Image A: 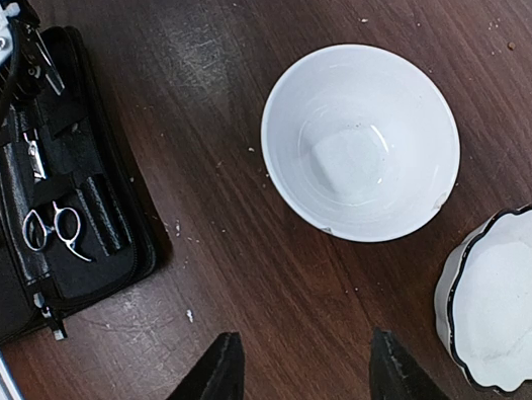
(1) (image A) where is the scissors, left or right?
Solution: left
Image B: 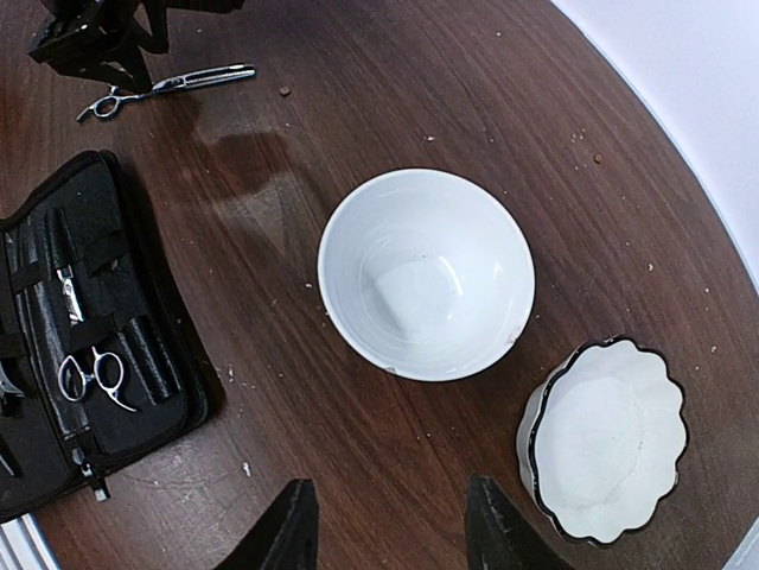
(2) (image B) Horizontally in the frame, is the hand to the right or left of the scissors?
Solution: right
